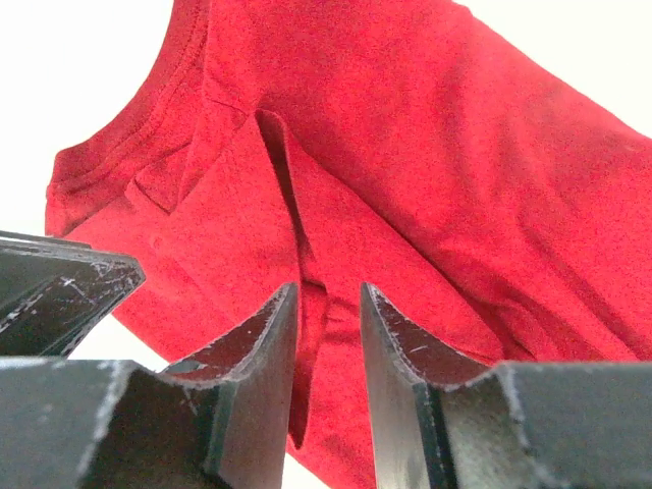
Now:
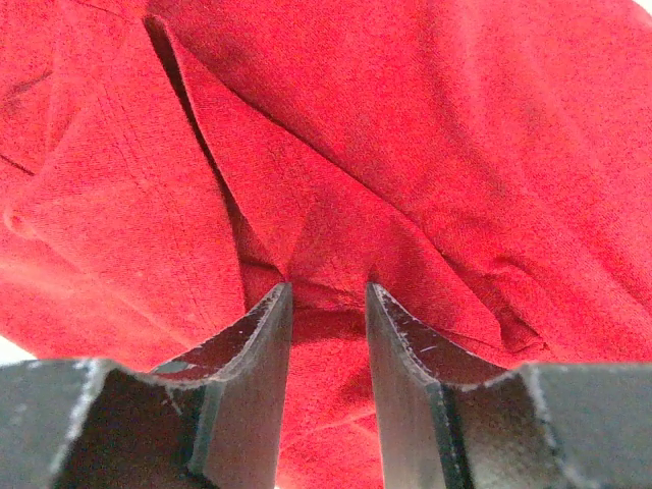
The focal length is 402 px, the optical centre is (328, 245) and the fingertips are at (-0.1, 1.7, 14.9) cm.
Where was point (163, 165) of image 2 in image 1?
[257, 208]
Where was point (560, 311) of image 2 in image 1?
[551, 339]
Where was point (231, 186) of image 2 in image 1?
[306, 229]
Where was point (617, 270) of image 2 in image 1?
[598, 309]
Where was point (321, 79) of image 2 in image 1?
[374, 155]
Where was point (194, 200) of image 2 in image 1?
[274, 234]
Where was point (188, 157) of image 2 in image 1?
[274, 205]
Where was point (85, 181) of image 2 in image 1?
[205, 218]
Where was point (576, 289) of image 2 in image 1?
[563, 321]
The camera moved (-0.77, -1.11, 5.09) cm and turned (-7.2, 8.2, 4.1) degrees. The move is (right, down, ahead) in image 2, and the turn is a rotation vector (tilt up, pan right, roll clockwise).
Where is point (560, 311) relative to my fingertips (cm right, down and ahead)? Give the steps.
In image 1: (551, 339)
Lens distortion: small
Corrected for the turn = (551, 339) rotated by (7.2, -8.2, -4.1) degrees = (481, 270)
Parallax in x = 481 - 560 = -79 px
Pixels from centre = 481 - 328 = 153 px
Depth = (focal length · move right - pixels from centre · move ahead) / parallax = (402 · (-0.77) - 153 · 5.09) / (-79) = (-309.54 - 778.77) / (-79) = -1088.31 / (-79) = 13.8 cm
Right of the camera = (x - centre x) · depth / focal length = (560 - 328) · 13.8 / 402 = 8.0 cm
Down from the camera = (y - centre y) · depth / focal length = (311 - 245) · 13.8 / 402 = 2.3 cm
From the fingertips = (right, down, depth) - fingertips = (8.0, 2.3, 13.8) - (-0.1, 1.7, 14.9) = (8.1, 0.6, -1.1) cm
Would closing now pinch that exact spot? no
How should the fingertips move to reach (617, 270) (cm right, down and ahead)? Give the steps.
In image 1: (598, 309)
Lens distortion: small
Corrected for the turn = (598, 309) rotated by (7.2, -8.2, -4.1) degrees = (521, 239)
Parallax in x = 521 - 617 = -96 px
Pixels from centre = 521 - 328 = 193 px
Depth = (focal length · move right - pixels from centre · move ahead) / parallax = (402 · (-0.77) - 193 · 5.09) / (-96) = (-309.54 - 982.37) / (-96) = -1291.91 / (-96) = 13.5 cm
Right of the camera ≈ 10.0 cm
Down from the camera ≈ 0.8 cm
From the fingertips = (right, down, depth) - fingertips = (10.0, 0.8, 13.5) - (-0.1, 1.7, 14.9) = (10.1, -0.9, -1.4) cm
Would closing now pinch that exact spot? no
